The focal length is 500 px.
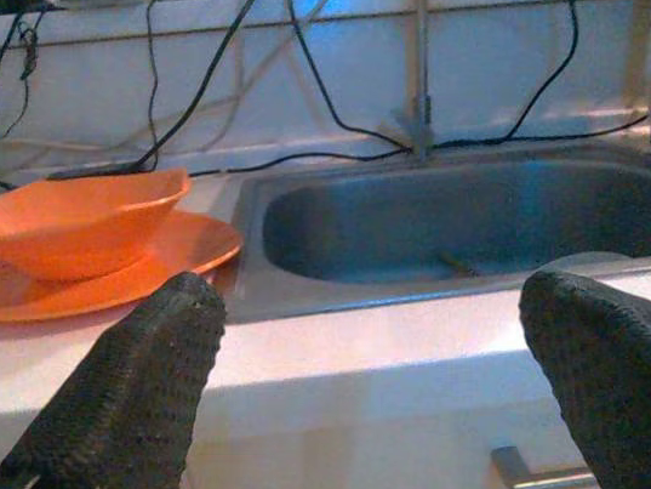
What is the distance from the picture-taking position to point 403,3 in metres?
0.675

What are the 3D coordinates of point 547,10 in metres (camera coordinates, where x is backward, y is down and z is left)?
(-0.712, -0.337, -0.319)

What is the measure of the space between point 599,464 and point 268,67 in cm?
69.7

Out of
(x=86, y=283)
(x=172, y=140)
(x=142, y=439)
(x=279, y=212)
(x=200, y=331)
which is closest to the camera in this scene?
(x=142, y=439)

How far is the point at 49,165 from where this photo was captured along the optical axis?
72.6cm

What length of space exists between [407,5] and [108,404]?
0.719m

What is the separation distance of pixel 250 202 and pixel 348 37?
0.284 meters

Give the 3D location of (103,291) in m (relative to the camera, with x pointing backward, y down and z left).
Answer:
(-0.362, 0.036, 0.165)

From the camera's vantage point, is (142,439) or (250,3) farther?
(250,3)

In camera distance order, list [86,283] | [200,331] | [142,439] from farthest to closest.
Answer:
[86,283], [200,331], [142,439]

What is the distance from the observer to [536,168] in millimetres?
686

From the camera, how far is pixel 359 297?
33.5 centimetres

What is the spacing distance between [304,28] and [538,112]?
0.390 m

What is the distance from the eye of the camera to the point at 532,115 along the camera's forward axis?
78.1 centimetres

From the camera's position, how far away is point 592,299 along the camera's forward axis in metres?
0.080

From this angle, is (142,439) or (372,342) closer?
(142,439)

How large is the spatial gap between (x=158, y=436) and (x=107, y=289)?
329 mm

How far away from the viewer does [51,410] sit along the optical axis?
6.1cm

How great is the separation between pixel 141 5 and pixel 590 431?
2.375ft

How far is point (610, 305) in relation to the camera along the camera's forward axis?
3.00 inches

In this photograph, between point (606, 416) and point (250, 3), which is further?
point (250, 3)

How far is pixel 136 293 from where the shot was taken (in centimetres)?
35.5

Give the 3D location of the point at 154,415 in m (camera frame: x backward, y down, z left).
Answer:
(-0.069, 0.024, 0.024)
